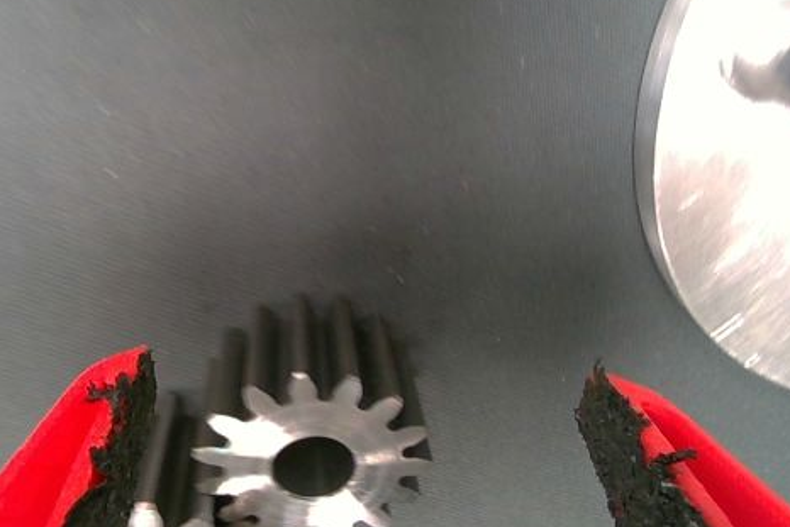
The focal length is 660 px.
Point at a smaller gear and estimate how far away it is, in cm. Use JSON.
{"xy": [314, 456], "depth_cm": 12.3}
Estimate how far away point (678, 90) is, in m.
0.114
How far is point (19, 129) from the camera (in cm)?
11.5
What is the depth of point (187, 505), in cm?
12.2
